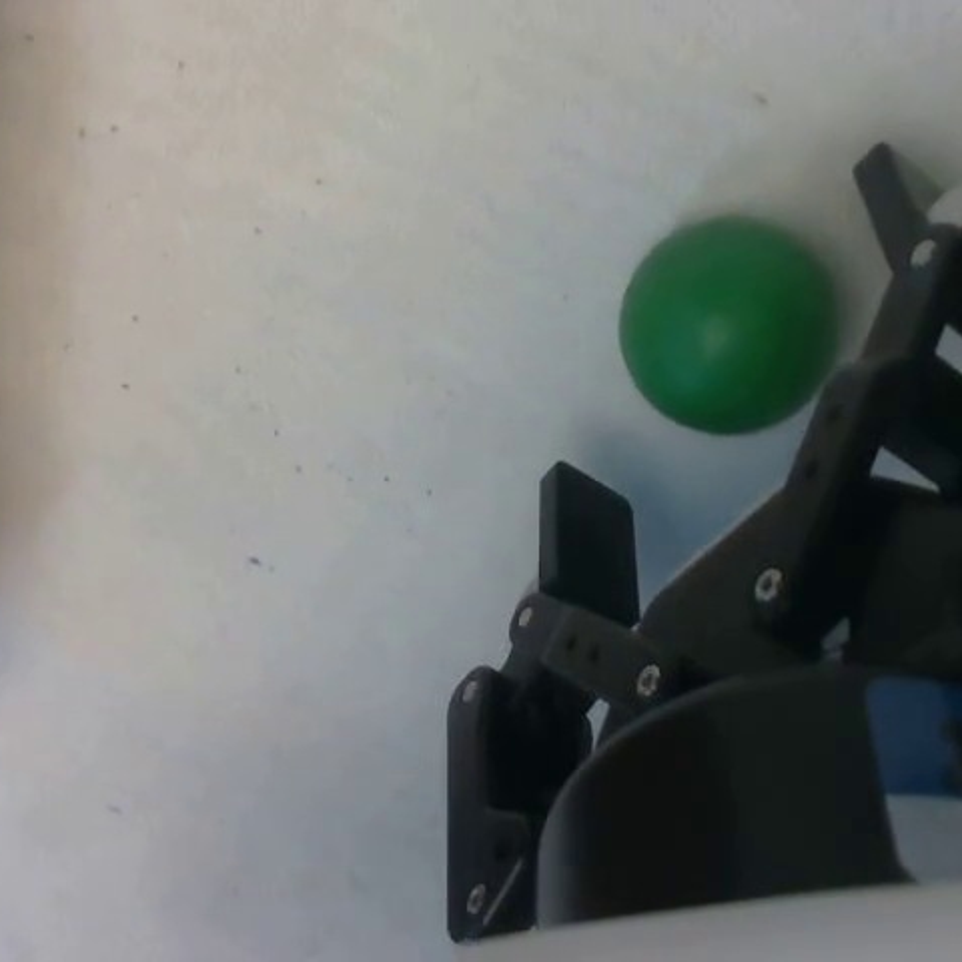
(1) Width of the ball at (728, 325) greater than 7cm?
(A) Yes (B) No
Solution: (B) No
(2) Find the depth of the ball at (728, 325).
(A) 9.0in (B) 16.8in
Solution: (A) 9.0in
